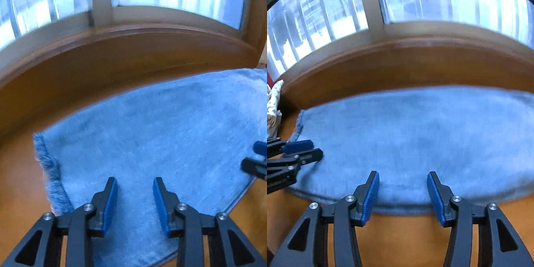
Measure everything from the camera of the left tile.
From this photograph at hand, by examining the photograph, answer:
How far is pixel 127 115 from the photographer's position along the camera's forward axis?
0.568ft

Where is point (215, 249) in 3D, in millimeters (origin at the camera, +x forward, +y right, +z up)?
(46, 47, -65)

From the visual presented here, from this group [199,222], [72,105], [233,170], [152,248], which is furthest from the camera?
[72,105]

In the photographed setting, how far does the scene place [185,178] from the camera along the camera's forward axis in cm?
13.2

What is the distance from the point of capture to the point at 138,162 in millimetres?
143

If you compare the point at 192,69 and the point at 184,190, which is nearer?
the point at 184,190

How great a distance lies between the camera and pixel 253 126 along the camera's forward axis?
178mm

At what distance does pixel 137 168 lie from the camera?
13.9cm

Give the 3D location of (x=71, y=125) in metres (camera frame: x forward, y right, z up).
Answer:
(0.160, -0.077, 0.010)

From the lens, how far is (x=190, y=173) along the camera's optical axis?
135mm

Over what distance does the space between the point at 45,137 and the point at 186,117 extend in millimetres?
187

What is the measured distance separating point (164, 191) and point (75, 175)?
0.091 meters

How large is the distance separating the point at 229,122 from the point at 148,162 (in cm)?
15.0

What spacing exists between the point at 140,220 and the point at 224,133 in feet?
0.526

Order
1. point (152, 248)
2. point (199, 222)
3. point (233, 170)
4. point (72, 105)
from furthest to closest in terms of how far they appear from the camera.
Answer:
point (72, 105) → point (233, 170) → point (152, 248) → point (199, 222)

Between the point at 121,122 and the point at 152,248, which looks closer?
the point at 152,248

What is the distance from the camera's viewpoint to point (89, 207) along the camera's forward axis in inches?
2.97

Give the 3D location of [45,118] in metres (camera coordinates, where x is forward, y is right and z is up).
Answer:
(0.189, -0.140, 0.027)

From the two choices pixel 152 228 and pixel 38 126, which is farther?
pixel 38 126

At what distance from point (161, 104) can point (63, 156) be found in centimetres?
14.2

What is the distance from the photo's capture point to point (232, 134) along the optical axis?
0.167m

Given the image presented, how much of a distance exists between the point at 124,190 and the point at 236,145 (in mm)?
164

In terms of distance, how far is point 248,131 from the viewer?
172 millimetres
